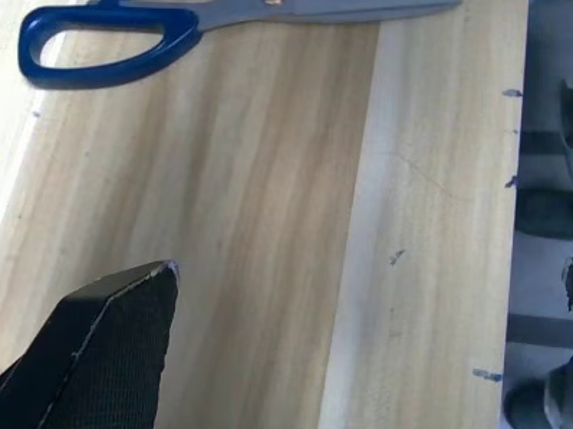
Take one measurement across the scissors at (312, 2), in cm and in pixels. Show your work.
Physical size ≈ 15.4 cm
Endpoints: (92, 2), (460, 2)
Size in pixels = 460 − 92 = 368 px
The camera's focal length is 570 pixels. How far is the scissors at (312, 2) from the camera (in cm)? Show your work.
Distance = focal length × physical size ÷ size in pixels = 570 × 15.4 ÷ 368 = 23.9 cm
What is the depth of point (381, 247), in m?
0.200
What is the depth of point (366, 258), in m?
0.200
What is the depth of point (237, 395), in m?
0.193
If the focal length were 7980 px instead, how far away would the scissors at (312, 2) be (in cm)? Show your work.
Distance = focal length × physical size ÷ size in pixels = 7980 × 15.4 ÷ 368 = 333.9 cm
